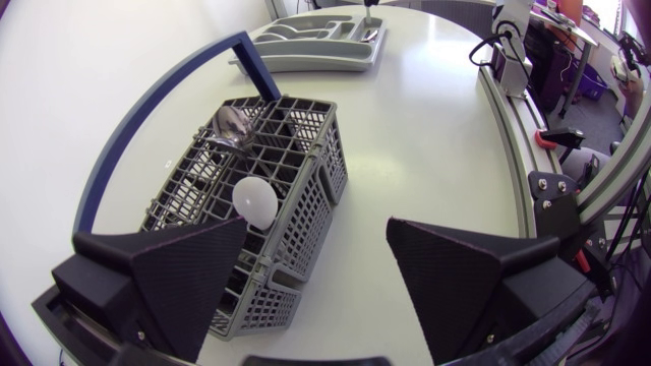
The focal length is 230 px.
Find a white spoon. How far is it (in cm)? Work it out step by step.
Pixel: (255, 199)
Edges: (233, 186), (276, 214)
Apparent size = √((276 - 233)² + (214 - 186)²) = 51 px
Real size ≈ 3.2 cm
Distance from the camera = focal length · real size / apparent size = 230 · 3.2 / 51 = 14.4 cm
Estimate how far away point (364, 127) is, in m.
0.348
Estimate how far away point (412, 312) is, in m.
0.186
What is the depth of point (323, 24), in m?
0.612
